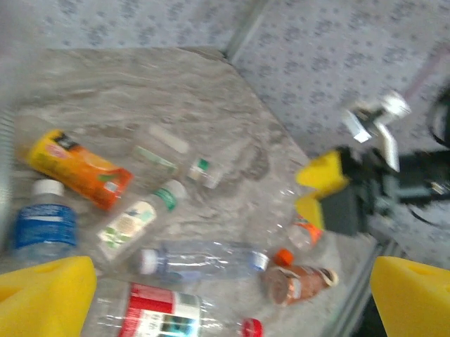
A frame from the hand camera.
Q: Along the image's horizontal, which way should someone push the green label @ column 166, row 196 to move it toward the orange-label bottle @ column 55, row 156, left or right?
A: left
Q: Which direction word would mislead someone about where the orange-label bottle @ column 55, row 156 is relative to the green label @ column 166, row 196, left or right?
A: right
